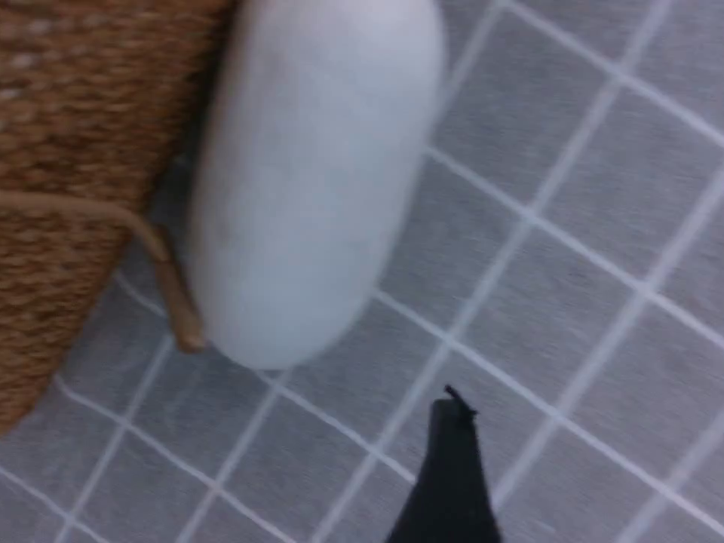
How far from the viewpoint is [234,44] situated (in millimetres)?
168

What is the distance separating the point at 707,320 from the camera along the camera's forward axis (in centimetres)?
19.8

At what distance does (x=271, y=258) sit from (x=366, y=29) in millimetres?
59

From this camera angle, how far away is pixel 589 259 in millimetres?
203

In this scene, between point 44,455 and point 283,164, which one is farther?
point 44,455

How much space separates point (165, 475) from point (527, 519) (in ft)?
0.410

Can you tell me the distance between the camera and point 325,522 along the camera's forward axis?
0.758 ft

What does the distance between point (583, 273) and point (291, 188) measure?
3.70 inches

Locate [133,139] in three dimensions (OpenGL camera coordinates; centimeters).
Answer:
(-5.8, 3.4, -17.6)

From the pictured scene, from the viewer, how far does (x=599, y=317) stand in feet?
0.671

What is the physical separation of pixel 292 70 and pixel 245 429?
12.7 centimetres

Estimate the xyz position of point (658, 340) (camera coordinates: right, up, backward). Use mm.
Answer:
(88, -20, -202)

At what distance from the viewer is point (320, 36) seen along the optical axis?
0.511 ft

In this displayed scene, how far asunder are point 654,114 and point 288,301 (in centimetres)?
11.6

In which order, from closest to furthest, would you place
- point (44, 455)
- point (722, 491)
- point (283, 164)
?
point (283, 164) < point (722, 491) < point (44, 455)

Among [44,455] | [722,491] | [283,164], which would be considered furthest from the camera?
[44,455]

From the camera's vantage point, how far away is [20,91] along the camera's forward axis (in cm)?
13.3

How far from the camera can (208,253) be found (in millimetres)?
172

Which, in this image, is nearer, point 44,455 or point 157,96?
point 157,96

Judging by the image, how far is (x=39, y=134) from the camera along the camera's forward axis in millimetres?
146

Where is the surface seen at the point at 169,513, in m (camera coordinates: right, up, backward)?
(-0.069, -0.087, -0.244)

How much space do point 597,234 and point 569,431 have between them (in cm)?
6.1

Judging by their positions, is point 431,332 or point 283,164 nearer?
point 283,164
